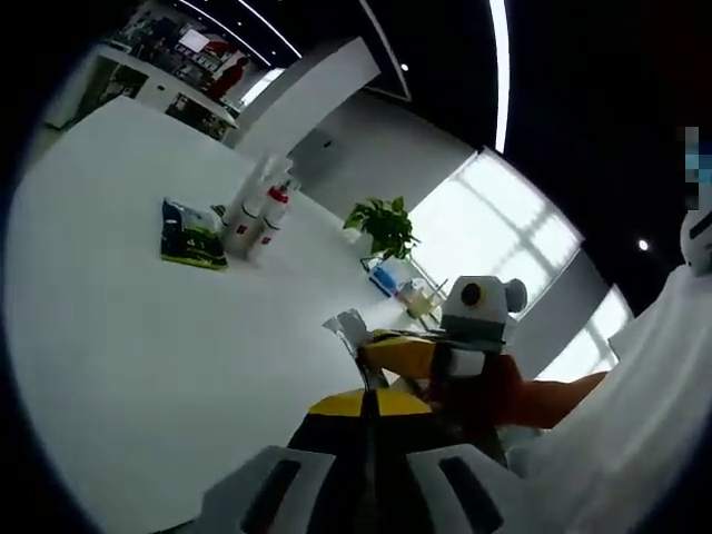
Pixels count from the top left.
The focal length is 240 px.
Is the spot at x=347, y=101 less than 5 metres out from the lens? Write 1 for yes and 0 for no. Answer: 1
Estimate the real-world distance between the spot at x=316, y=159 and the spot at x=407, y=184. Measure in meters. Answer: 1.45 metres.
farther from camera: the spot at x=563, y=294 than the spot at x=407, y=184? Write 1 for yes and 0 for no. Answer: 0
Please determine how far apart the spot at x=353, y=382 and the spot at x=336, y=157 are. Measure in meters. Answer: 3.26 metres.
Report the point-to-point distance between the spot at x=347, y=101 and the spot at x=206, y=214. Measure in meters. Answer: 3.91 metres.
